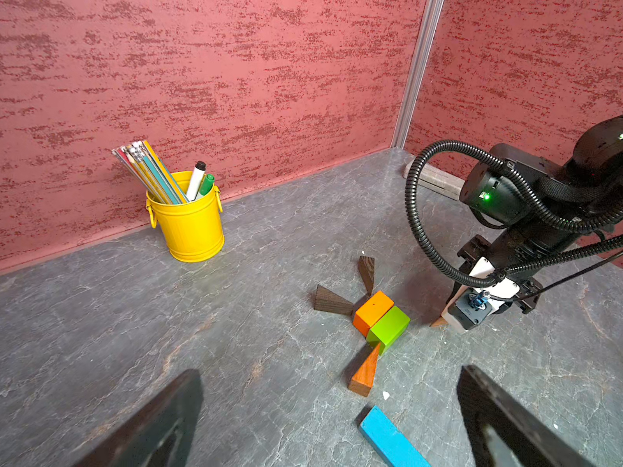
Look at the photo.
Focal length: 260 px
The surface at (60,401) appears at a camera distance of 31.7 cm.
Seen from the camera, the surface at (558,96) lies at a depth of 55.0 cm.
As the crow flies, the surface at (60,401) to the surface at (95,169) is 31.6 cm.
Looking at the surface at (95,169) and the surface at (42,367), what sits nearer the lens is the surface at (42,367).
The surface at (569,149) sits 56.4 cm from the camera.
Weighing the surface at (617,372) against the surface at (365,27) for camera distance, the nearer is the surface at (617,372).
The vector from the surface at (42,367) to the surface at (617,372) has a length of 78.4 cm.
The surface at (569,149) and the surface at (558,96) are 11.6 cm apart.
